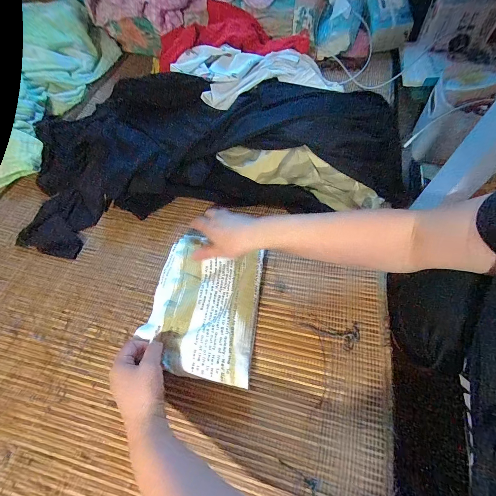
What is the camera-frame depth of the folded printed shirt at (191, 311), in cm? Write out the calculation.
Opposite edges: (203, 236), (174, 375)
True size parallel to the image plane ≈ 20.9 cm
Size in pixels = sqrt((203 - 174)^2 + (375 - 236)^2) = 142 px
Focal length ≈ 250 px
Depth = focal length * true size / size in pixels = 250 * 20.9 / 142 = 36.8 cm
